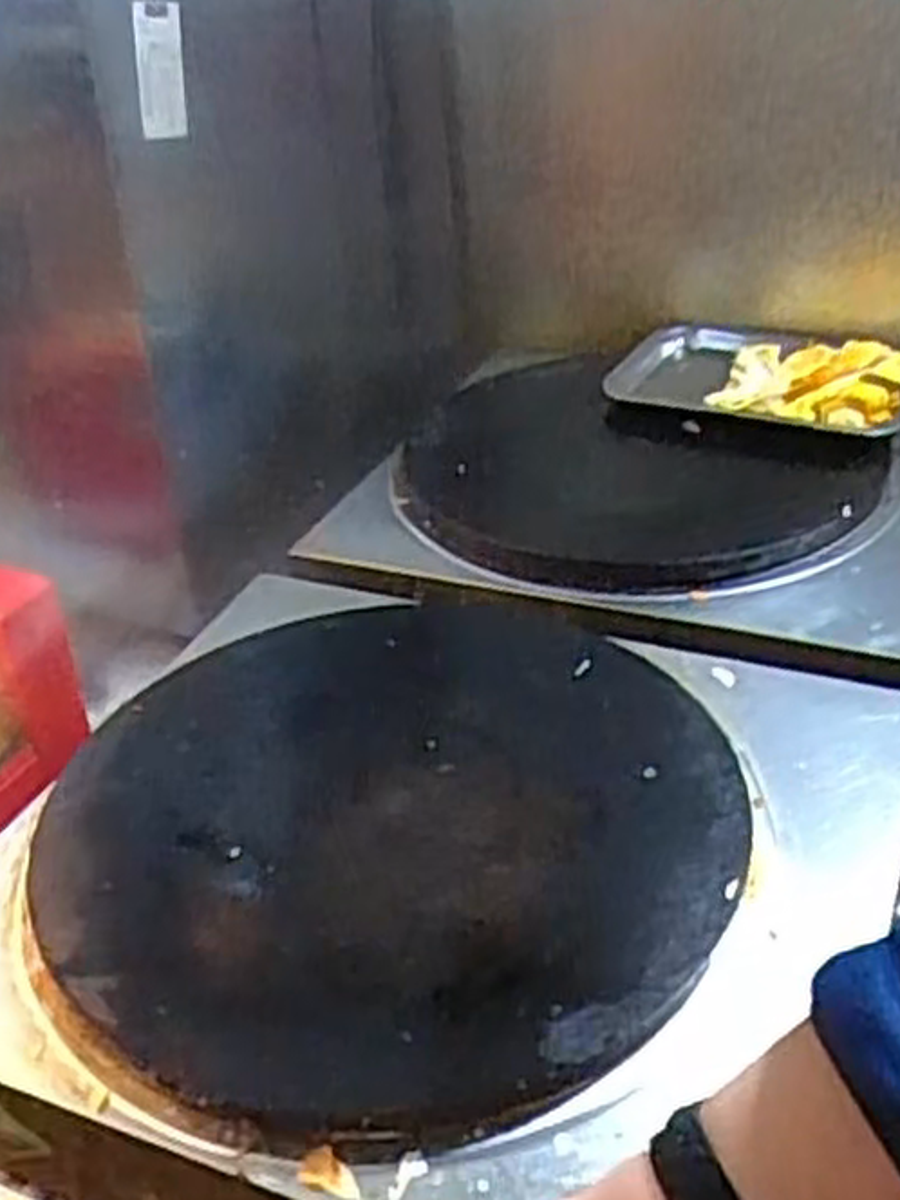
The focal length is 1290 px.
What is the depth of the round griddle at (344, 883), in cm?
73.7
